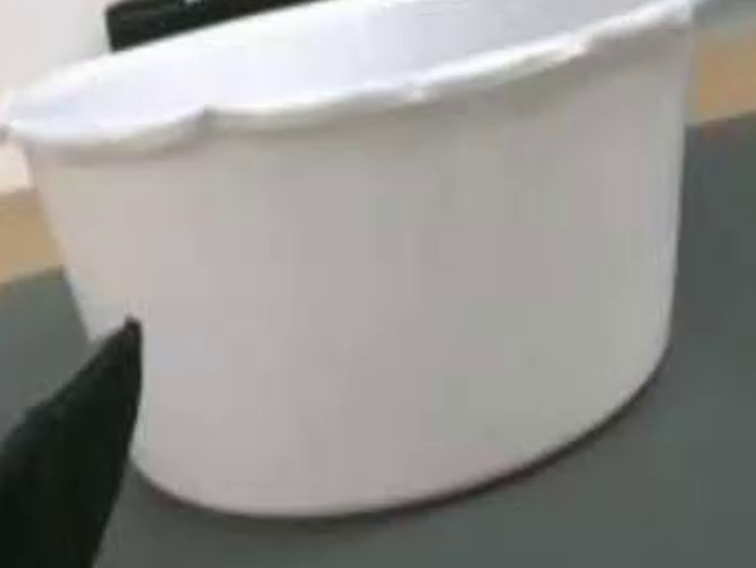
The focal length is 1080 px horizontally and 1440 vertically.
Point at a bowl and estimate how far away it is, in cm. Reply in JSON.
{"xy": [380, 231], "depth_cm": 27.2}
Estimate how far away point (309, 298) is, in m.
0.278
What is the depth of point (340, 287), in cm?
27.7
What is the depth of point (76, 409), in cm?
11.3
